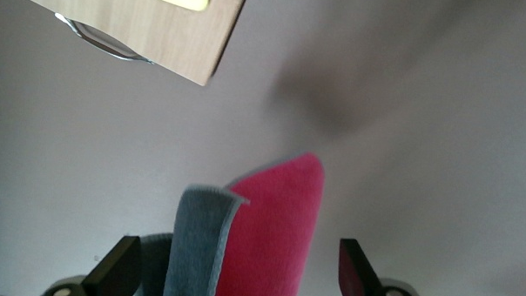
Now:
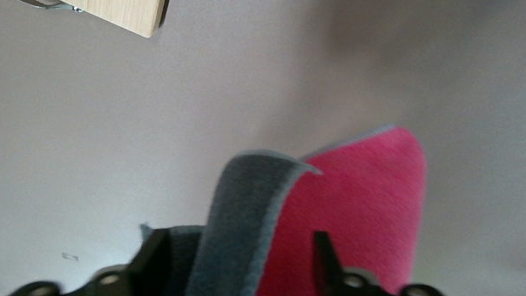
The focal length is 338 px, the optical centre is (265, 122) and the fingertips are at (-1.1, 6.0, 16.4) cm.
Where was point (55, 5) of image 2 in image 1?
[134, 57]
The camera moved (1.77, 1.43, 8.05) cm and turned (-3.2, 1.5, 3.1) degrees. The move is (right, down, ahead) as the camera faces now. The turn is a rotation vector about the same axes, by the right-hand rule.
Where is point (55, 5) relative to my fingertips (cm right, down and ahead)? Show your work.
Match in image 1: (134, 57)
Lens distortion: small
Corrected for the turn = (134, 57) rotated by (3.2, -1.5, -3.1) degrees = (118, 44)
Parallax in x = 118 - 55 = 63 px
Pixels from centre = 118 - 265 = -147 px
Depth = (focal length * move right - pixels from centre * move ahead) / parallax = (338 * 1.77 - (-147) * 8.05) / 63 = (598.26 - (-1183.35)) / 63 = 1781.61 / 63 = 28.3 cm
Right of the camera ≈ -17.8 cm
Down from the camera ≈ -9.9 cm
Offset = (right, down, depth) - fingertips = (-17.8, -9.9, 28.3) - (-1.1, 6.0, 16.4) = (-16.7, -15.9, 11.9) cm
Between the fingers? no
